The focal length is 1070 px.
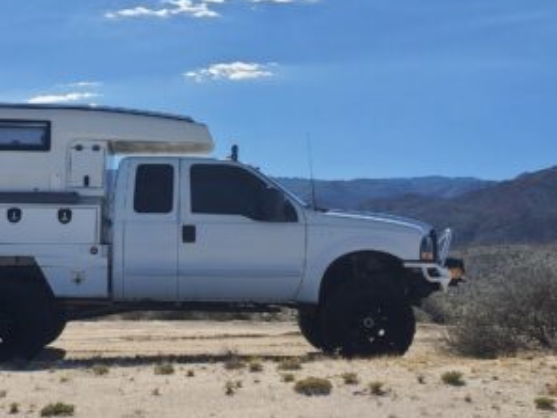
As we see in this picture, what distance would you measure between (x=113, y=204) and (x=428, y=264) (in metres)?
3.44

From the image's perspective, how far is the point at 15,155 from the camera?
11.2 metres

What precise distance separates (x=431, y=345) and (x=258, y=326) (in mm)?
5258

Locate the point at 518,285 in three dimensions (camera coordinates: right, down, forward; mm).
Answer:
(2676, 855, 12259)

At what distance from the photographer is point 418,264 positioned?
38.1ft

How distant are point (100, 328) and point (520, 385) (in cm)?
1038

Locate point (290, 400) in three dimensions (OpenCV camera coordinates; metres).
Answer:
(0.09, 1.48, 8.31)

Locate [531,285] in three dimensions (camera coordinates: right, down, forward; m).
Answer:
(2.80, 0.85, 12.18)

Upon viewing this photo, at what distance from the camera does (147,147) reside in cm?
1193

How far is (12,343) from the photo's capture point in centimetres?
1116

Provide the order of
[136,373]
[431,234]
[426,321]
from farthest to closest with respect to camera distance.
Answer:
[426,321]
[431,234]
[136,373]

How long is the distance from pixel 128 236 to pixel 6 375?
2221mm

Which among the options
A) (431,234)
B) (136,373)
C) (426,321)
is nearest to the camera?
(136,373)

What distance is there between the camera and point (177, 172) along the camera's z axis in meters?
11.5

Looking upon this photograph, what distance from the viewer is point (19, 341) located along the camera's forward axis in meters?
11.2

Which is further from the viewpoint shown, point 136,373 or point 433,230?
point 433,230

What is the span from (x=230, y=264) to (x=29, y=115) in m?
2.69

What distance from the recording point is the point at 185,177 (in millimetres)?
11494

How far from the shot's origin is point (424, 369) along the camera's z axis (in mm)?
9754

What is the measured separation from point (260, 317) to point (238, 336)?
5.57m

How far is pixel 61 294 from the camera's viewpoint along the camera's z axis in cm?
1129

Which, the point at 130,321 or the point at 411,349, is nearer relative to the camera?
the point at 411,349
